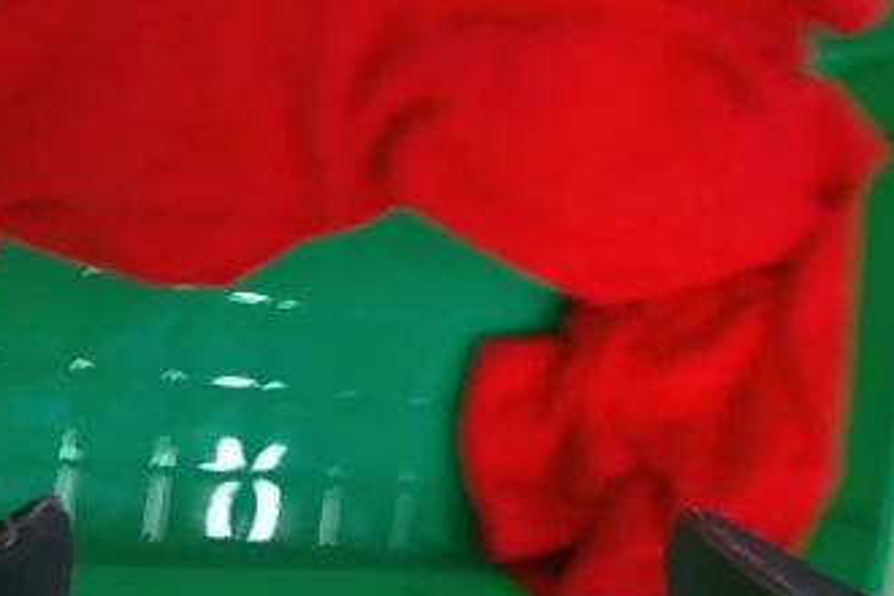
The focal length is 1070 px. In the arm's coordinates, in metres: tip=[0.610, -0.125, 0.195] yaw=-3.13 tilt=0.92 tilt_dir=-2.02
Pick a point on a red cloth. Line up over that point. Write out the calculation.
Red cloth: at (526, 44)
Going straight down, the gripper lands at: (70, 417)
Gap right in the image ~ 0.117 m
Gap up in the image ~ 0.105 m
Image right, in the arm's axes = (cos(yaw), sin(yaw)) = (cos(-3.13), sin(-3.13)) = (-1.000, -0.012)
Image up, in the arm's axes = (-sin(yaw), cos(yaw)) = (0.012, -1.000)
Move = gap right * image right + gap up * image up = 0.117 * (-1.000, -0.012) + 0.105 * (0.012, -1.000) = (-0.116, -0.106) m
New position = tip + move = (0.610, -0.125) + (-0.116, -0.106) = (0.494, -0.231) m
Length of the move = sqrt((-0.116)**2 + (-0.106)**2) = 0.157 m
Already lined up (within 0.02 m)? 0.157 >= 0.02, so no
